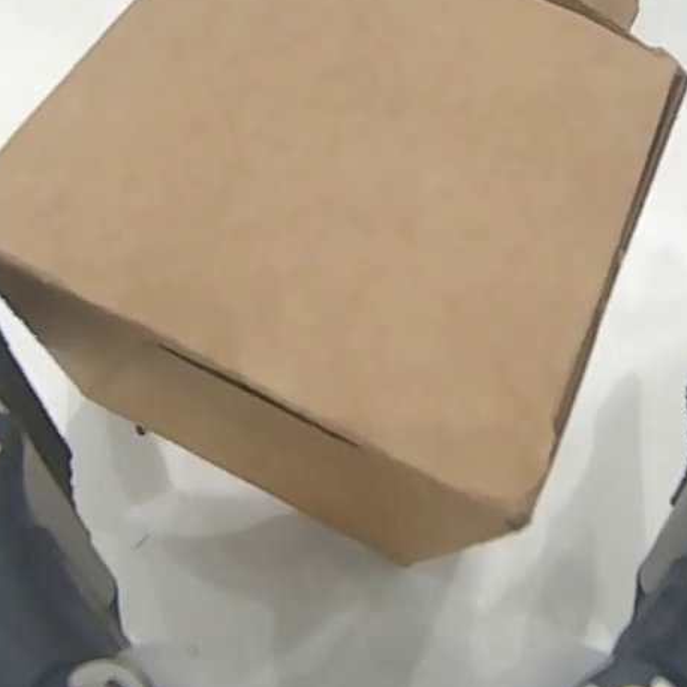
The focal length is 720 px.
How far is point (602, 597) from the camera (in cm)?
15.3
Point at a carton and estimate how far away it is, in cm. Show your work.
Location: (330, 219)
Endpoints: (91, 47), (600, 320)
Size in pixels = sqrt((600 - 91)**2 + (320 - 47)**2) = 578 px
Real size ~ 7.9 cm
Depth = focal length * real size / size in pixels = 720 * 7.9 / 578 = 9.8 cm
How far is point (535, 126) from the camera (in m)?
0.10
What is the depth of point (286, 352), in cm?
8.4
